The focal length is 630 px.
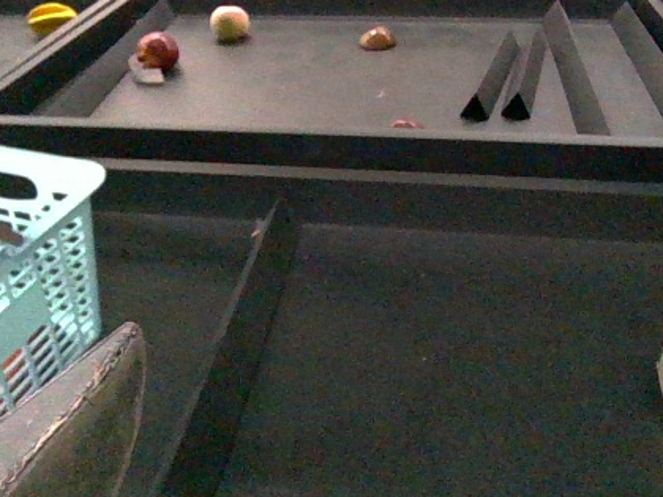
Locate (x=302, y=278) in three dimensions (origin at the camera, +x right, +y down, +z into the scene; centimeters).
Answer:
(-3.4, 3.5, 75.2)

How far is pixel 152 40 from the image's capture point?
49.90 inches

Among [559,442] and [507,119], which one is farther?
[507,119]

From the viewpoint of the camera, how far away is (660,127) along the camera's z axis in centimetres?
100.6

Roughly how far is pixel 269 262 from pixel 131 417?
0.62 metres

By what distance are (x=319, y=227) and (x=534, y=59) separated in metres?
0.70

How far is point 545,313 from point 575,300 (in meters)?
0.04

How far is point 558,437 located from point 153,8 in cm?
139.1

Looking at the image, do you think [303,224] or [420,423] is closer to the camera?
[420,423]

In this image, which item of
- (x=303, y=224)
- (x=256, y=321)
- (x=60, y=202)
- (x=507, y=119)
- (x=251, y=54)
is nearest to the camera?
(x=60, y=202)

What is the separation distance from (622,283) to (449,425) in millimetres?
291

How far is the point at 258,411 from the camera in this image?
1.982 ft

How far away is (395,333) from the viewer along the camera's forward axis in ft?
2.21

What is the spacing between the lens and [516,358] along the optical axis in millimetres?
636

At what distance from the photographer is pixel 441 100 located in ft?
3.73

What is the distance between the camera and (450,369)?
630 millimetres

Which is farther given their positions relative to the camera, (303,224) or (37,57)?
(37,57)

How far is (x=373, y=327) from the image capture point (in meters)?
0.68

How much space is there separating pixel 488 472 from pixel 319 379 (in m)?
0.18

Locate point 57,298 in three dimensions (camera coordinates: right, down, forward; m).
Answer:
(-0.238, 0.044, 0.557)

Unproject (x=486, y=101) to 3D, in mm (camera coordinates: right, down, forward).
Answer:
(276, -260, 1093)

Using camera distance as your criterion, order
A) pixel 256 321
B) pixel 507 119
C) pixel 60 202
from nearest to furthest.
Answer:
pixel 60 202 < pixel 256 321 < pixel 507 119

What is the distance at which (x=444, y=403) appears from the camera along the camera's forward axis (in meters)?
0.60
